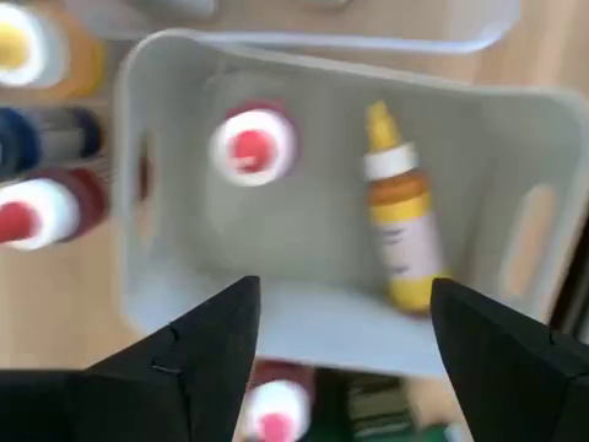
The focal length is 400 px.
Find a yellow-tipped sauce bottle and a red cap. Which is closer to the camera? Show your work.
Yellow-tipped sauce bottle: at (398, 198), depth ≈ 21.5 cm
Red cap: at (5, 225), depth ≈ 14.6 cm
Comparison: 14.6 < 21.5
Answer: red cap
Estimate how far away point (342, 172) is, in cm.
24.6
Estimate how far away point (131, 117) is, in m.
0.159
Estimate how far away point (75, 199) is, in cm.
17.1
